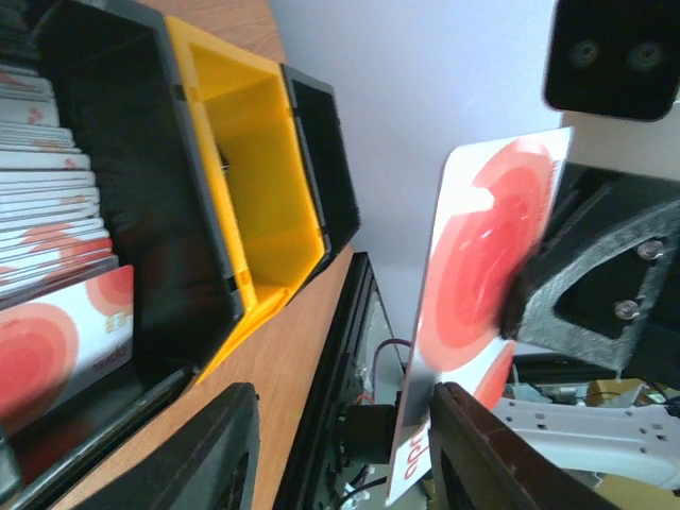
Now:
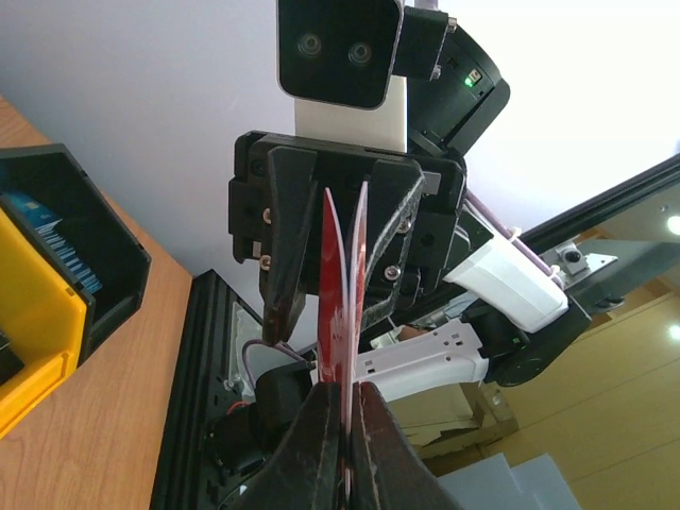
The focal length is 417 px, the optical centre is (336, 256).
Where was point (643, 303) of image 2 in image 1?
out of view
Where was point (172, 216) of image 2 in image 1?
[357, 188]
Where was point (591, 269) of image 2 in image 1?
out of view
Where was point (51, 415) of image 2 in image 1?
[244, 342]
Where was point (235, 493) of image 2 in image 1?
[344, 485]
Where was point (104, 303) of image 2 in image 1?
hidden
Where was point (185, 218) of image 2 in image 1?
[368, 194]
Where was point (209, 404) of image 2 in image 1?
[343, 385]
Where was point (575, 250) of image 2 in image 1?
out of view
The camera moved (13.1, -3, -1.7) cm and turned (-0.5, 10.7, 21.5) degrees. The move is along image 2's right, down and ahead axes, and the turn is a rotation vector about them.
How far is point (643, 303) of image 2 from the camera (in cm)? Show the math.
Same point in image 1: out of view, so can't triangulate
Depth ≈ 321.9 cm
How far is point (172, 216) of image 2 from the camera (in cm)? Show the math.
Same point in image 1: (357, 188)
Lens distortion: small
With the camera's turn undone = (357, 188) rotated by (0.5, -10.7, -21.5) degrees = (253, 195)
Parallax in x = 253 - 172 = 81 px
Pixels from centre = 253 - 336 = -83 px
Depth = (focal length * move right - pixels from centre * move ahead) / parallax = (417 * 13.1 - (-83) * (-1.7)) / 81 = (5462.7 - 141.1) / 81 = 5321.6 / 81 = 65.7 cm
